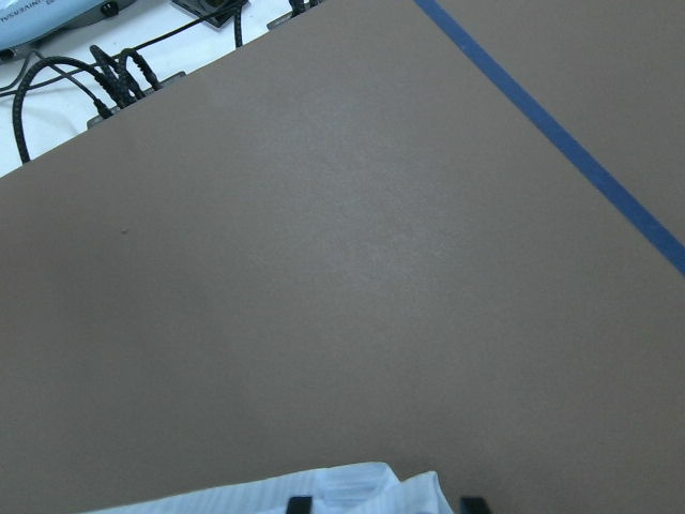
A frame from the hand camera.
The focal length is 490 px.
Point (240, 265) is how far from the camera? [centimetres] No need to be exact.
About 25 centimetres from the camera.
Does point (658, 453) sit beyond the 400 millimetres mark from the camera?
No.
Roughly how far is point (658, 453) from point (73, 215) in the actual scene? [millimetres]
Just about 299 millimetres.
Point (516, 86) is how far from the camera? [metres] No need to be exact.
0.27 metres or so.
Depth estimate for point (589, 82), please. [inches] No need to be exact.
Roughly 10 inches from the viewpoint.
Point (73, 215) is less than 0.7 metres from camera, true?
Yes.
